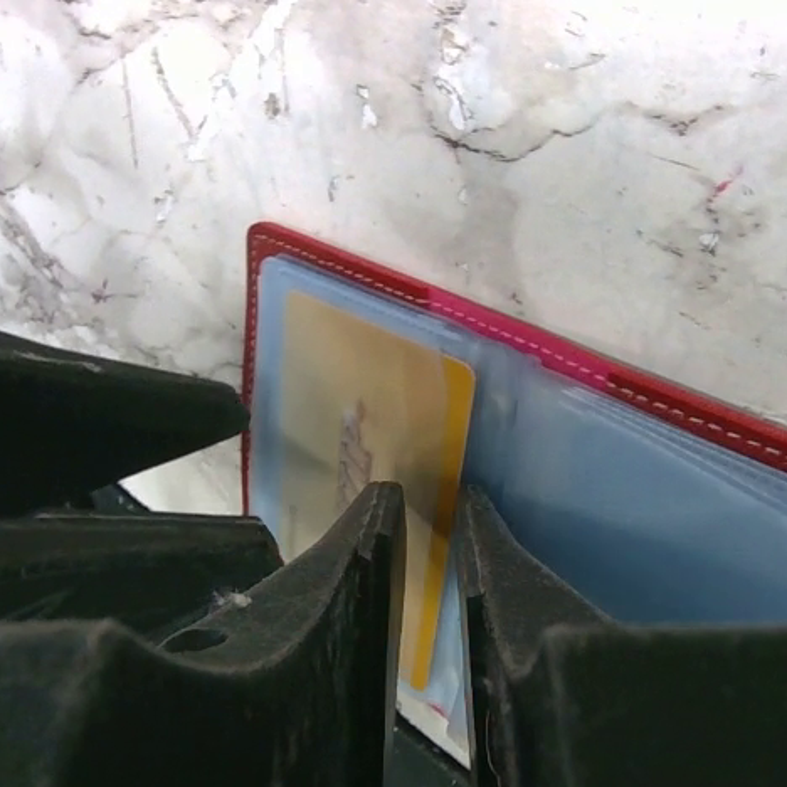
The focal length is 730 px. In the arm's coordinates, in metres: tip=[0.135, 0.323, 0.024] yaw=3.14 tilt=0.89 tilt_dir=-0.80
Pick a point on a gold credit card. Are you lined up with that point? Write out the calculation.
Gold credit card: pixel (379, 396)
Going straight down, the gripper lands at: (445, 493)
Gap right in the image ≈ -0.018 m
Gap up in the image ≈ 0.018 m
Image right, in the arm's axes = (cos(yaw), sin(yaw)) = (cos(3.14), sin(3.14)) = (-1.000, 0.002)
Image up, in the arm's axes = (-sin(yaw), cos(yaw)) = (-0.002, -1.000)
Move = gap right × image right + gap up × image up = -0.018 × (-1.000, 0.002) + 0.018 × (-0.002, -1.000) = (0.018, -0.018) m
Target = tip + move = (0.135, 0.323) + (0.018, -0.018) = (0.153, 0.305) m
Distance to move = √(0.018² + (-0.018)²) = 0.025 m
Lined up (within 0.02 m)? 0.025 ≥ 0.02, so no
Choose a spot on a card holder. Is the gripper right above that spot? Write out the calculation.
Card holder: pixel (695, 513)
Going straight down, the gripper lands at: (445, 493)
Gap right in the image ≈ 0.053 m
Gap up in the image ≈ 0.009 m, after correcting for the viewing angle (in raw pixels, the point is below the landing spot)
Image right, in the arm's axes = (cos(yaw), sin(yaw)) = (cos(3.14), sin(3.14)) = (-1.000, 0.002)
Image up, in the arm's axes = (-sin(yaw), cos(yaw)) = (-0.002, -1.000)
Move = gap right × image right + gap up × image up = 0.053 × (-1.000, 0.002) + 0.009 × (-0.002, -1.000) = (-0.053, -0.009) m
Target = tip + move = (0.135, 0.323) + (-0.053, -0.009) = (0.082, 0.314) m
Distance to move = √((-0.053)² + (-0.009)²) = 0.054 m
Lined up (within 0.02 m)? 0.054 ≥ 0.02, so no
